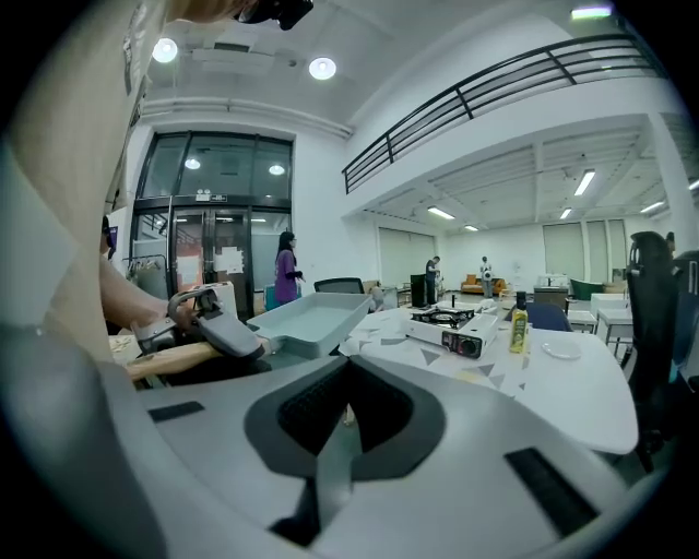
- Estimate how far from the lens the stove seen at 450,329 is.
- Approx. 49.2cm.
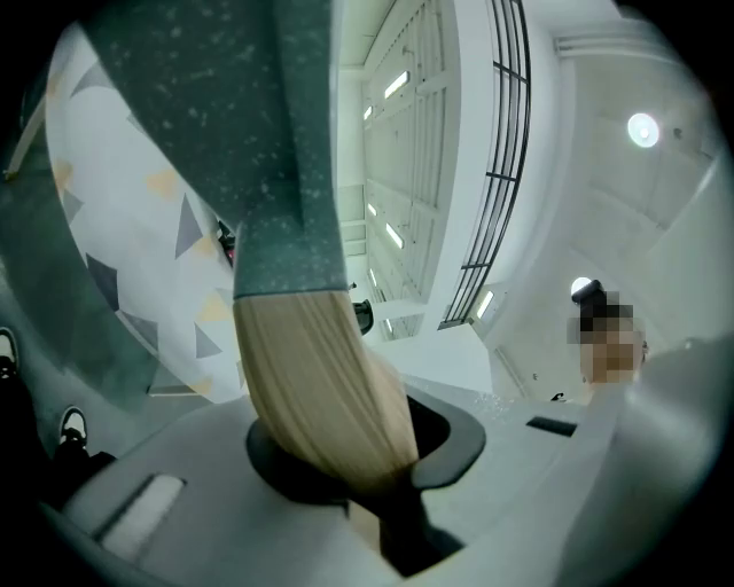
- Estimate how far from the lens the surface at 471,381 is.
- Approx. 267.0cm.
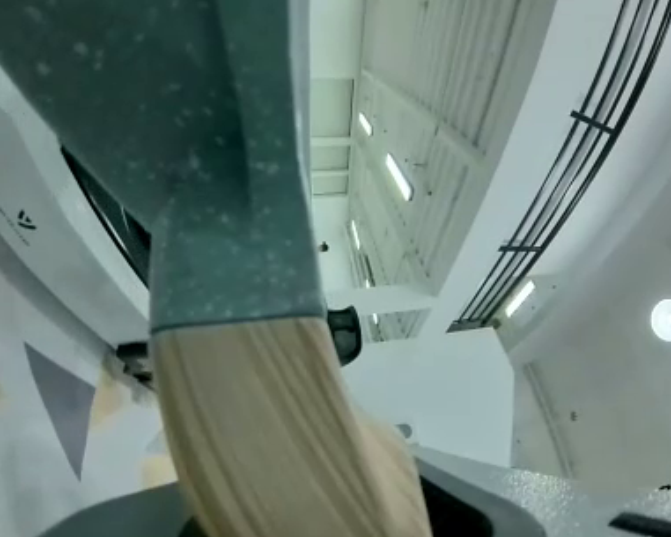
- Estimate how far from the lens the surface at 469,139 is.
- Approx. 237.4cm.
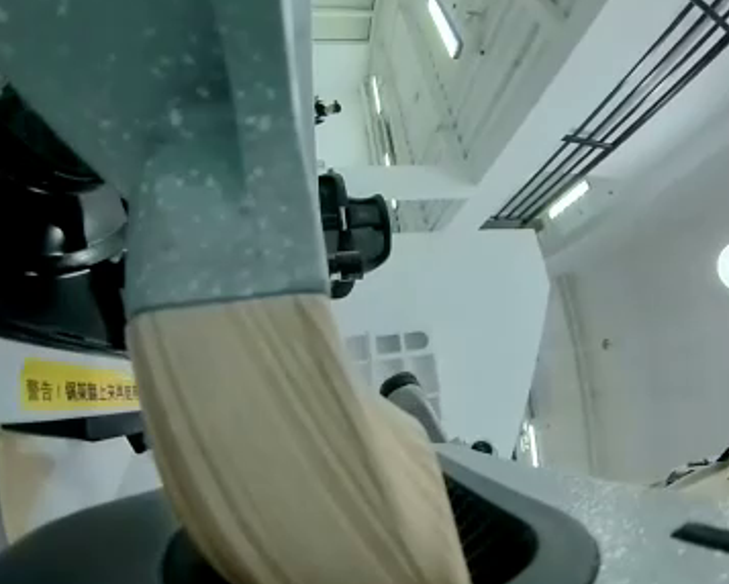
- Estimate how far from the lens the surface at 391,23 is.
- Approx. 453.4cm.
